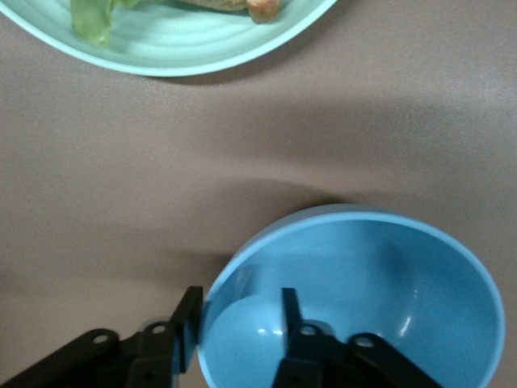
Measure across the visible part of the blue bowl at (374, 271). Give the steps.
Real span: about 12.2 cm
Edge pixels: (207, 296), (499, 296)
Span in pixels = 499 - 207 = 292 px
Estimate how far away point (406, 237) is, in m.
0.159
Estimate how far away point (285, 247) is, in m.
0.177
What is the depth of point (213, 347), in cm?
15.5
